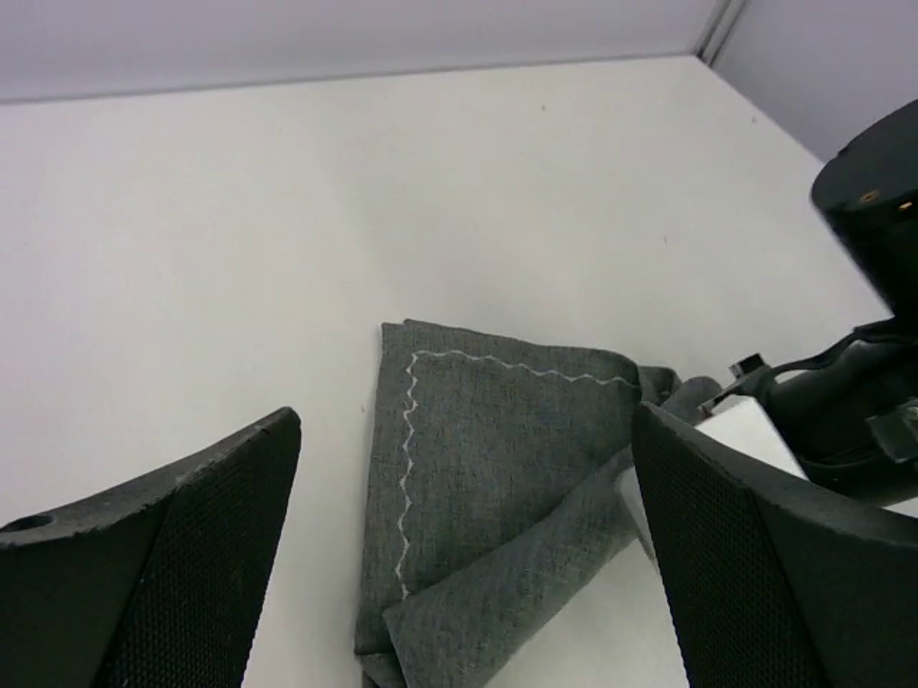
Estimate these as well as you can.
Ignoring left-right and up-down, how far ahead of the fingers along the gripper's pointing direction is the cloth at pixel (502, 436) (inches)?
Approximately 3.5 inches.
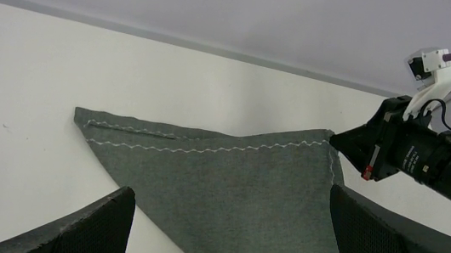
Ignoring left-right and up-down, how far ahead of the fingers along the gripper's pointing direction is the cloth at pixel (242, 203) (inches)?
Approximately 8.0 inches.
